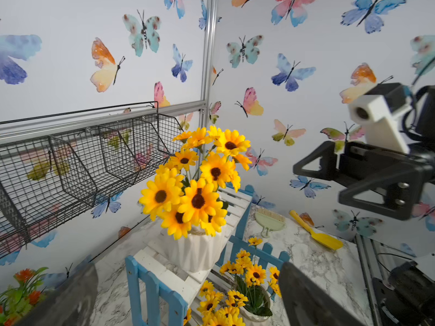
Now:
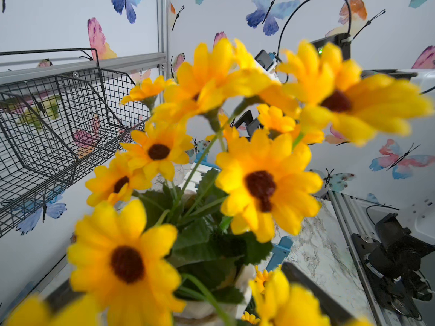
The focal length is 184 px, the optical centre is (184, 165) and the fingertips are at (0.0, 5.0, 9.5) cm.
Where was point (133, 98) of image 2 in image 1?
[177, 138]
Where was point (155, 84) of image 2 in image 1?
[187, 133]
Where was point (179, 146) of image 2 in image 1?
[191, 160]
